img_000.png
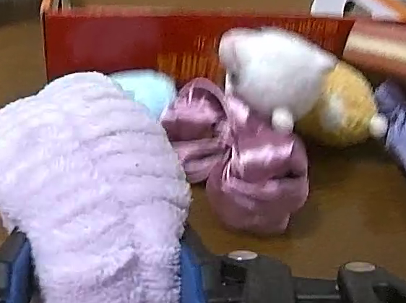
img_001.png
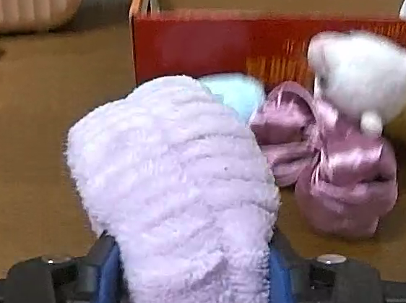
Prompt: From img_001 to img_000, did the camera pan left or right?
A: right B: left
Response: A

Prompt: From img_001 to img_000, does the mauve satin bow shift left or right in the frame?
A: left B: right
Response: A

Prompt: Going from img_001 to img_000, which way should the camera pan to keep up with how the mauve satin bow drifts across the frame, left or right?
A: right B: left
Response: B

